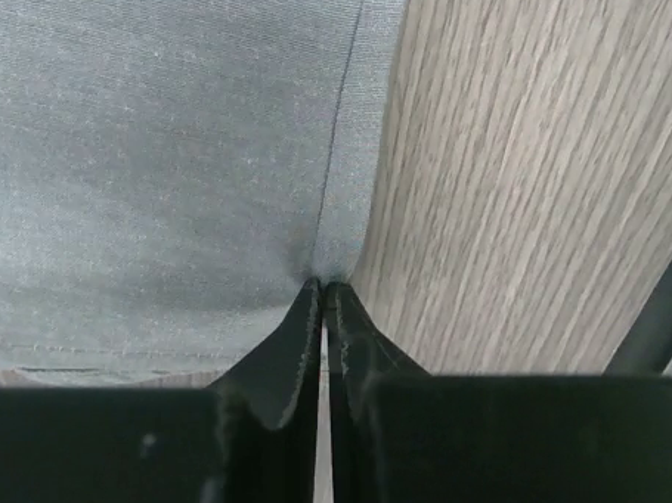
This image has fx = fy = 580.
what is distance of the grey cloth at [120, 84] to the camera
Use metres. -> 0.118 m.
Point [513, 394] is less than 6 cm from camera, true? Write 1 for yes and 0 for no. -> 1
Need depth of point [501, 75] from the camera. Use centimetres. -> 11.5 cm.
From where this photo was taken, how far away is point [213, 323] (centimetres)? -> 15.6 cm.
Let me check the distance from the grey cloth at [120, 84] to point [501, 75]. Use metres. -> 0.078 m.
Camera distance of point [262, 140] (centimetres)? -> 12.6 cm.
